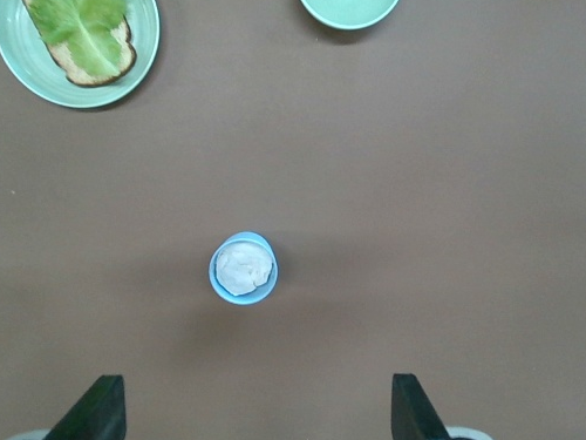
Measured at the fingertips, my distance to the light blue cup @ (x=246, y=236) is 41.6cm.
